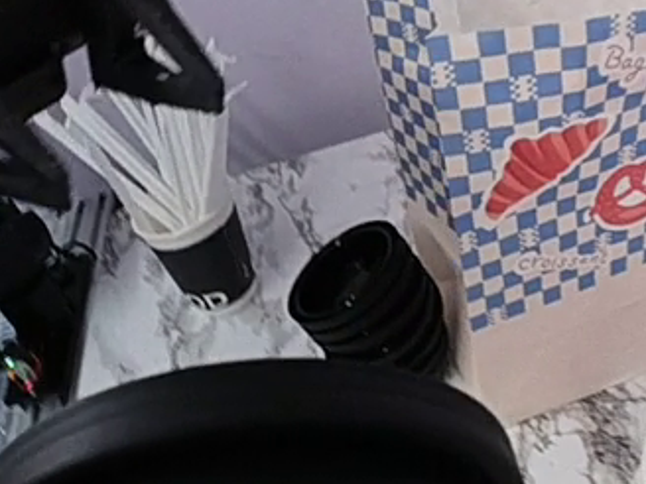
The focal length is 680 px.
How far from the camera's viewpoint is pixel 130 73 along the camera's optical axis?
23.2cm

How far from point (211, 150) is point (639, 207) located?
300 mm

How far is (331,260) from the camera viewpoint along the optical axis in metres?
0.480

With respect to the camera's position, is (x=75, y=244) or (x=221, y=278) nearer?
(x=221, y=278)

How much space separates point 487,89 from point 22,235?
0.427 metres

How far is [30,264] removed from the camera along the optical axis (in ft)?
1.838

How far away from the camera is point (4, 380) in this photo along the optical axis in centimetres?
59.7

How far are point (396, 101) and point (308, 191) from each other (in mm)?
286

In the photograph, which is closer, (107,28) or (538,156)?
(107,28)

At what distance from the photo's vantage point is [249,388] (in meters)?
0.071

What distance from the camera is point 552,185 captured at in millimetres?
326

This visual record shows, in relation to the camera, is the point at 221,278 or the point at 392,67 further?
the point at 221,278

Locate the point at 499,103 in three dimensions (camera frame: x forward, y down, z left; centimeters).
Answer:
(28.8, -6.1, -7.8)

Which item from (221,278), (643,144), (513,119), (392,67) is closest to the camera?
(513,119)

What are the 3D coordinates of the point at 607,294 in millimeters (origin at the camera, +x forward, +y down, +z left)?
(384, 29, -171)

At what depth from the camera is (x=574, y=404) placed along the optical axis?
17.28 inches

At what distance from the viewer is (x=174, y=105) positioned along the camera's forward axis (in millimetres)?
224

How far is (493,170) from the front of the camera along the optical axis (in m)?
0.313

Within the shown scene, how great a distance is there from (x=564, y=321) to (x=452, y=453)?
337mm

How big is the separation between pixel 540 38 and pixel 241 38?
506 millimetres

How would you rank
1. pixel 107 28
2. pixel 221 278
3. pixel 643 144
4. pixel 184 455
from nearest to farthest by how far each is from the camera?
pixel 184 455
pixel 107 28
pixel 643 144
pixel 221 278

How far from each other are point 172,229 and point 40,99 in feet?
0.951

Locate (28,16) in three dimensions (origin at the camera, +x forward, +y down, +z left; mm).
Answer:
(218, -82, 103)
